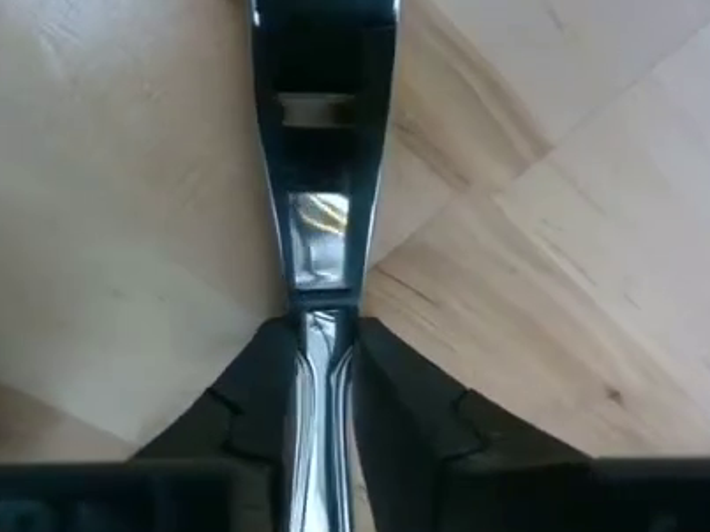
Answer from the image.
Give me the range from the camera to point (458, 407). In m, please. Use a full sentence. From where the picture was taken, point (458, 407) is about 0.073 metres away.
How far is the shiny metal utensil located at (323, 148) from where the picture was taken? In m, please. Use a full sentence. The camera sees the shiny metal utensil located at (323, 148) at a depth of 0.085 metres.
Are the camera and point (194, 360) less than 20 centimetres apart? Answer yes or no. yes
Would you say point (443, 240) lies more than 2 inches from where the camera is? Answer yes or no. yes
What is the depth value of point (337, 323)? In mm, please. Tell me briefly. In camera coordinates, point (337, 323) has a depth of 101 millimetres.
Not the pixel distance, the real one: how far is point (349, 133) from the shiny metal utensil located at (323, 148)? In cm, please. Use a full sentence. In the real scene, point (349, 133) and the shiny metal utensil located at (323, 148) are separated by 0.4 centimetres, point to point.
